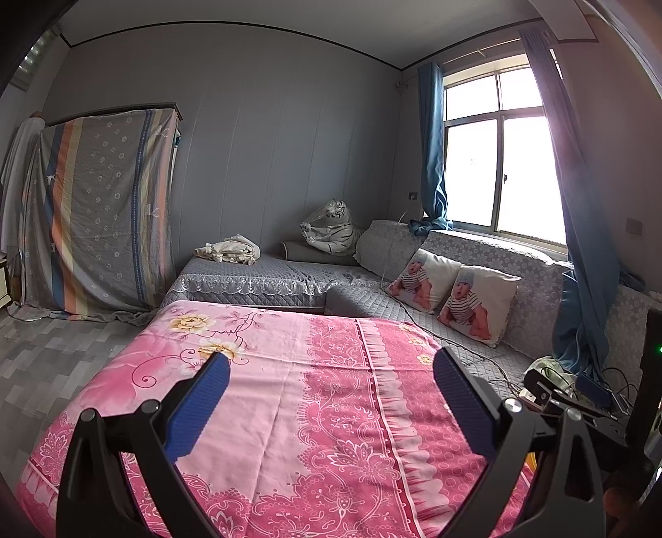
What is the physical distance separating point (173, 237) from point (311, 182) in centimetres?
145.4

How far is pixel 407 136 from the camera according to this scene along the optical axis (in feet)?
7.962

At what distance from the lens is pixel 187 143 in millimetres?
1823

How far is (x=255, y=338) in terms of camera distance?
1.792 ft

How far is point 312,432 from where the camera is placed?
12.46 inches

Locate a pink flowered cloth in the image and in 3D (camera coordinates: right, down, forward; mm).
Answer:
(315,397), at (-27, 196, 398)

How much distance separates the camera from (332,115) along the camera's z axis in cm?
226.5

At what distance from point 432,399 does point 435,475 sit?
17.4 centimetres

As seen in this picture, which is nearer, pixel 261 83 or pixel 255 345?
pixel 255 345

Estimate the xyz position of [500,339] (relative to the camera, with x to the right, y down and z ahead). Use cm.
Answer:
(80.6, 28.0, 100.0)

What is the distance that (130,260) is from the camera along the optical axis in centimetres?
146.6

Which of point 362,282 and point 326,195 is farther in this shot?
point 326,195

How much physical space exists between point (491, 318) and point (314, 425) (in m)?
1.063

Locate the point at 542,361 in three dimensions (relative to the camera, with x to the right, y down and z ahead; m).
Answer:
(0.796, 0.302, 0.678)

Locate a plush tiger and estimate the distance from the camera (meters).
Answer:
[331, 228], 2.369 meters

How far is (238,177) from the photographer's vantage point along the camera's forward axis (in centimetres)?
212.8

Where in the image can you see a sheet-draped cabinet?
[99, 207]

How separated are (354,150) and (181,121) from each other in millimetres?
1813

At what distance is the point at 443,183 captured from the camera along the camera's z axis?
6.407 ft
